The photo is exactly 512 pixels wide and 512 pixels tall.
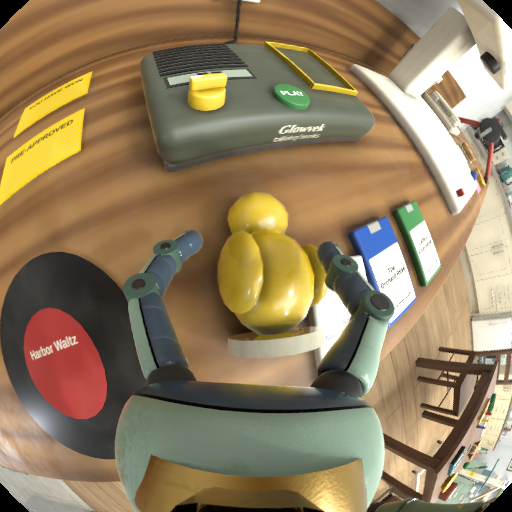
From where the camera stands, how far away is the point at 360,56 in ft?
1.054

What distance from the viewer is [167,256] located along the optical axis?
7.2 cm

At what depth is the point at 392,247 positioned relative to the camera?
16.7cm

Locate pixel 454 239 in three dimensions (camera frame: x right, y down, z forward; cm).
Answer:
(34.4, -2.9, 23.8)

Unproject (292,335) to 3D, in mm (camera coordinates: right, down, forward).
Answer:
(17, 37, 90)

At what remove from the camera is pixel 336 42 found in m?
0.273

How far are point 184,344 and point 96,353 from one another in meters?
0.066

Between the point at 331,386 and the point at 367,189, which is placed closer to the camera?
the point at 331,386

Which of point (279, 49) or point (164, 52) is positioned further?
point (279, 49)

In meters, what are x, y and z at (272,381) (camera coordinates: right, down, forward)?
(0.012, 0.089, 0.127)

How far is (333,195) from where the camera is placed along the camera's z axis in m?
0.175

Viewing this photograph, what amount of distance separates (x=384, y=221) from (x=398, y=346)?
60.53 inches

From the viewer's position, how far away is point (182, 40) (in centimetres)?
19.4

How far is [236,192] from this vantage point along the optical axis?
15.1 centimetres

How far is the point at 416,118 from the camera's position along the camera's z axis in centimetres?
26.8

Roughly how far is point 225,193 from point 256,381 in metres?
0.138

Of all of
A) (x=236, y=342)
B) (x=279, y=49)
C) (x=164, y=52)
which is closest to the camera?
(x=236, y=342)

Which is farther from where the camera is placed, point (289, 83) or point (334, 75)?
point (334, 75)

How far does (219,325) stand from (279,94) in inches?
6.86

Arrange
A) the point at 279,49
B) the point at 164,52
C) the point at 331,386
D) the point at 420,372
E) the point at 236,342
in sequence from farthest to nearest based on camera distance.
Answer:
the point at 420,372, the point at 279,49, the point at 164,52, the point at 236,342, the point at 331,386

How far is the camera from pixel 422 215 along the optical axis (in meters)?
0.198

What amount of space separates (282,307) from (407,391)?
1958 millimetres

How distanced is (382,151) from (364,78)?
22.8 cm
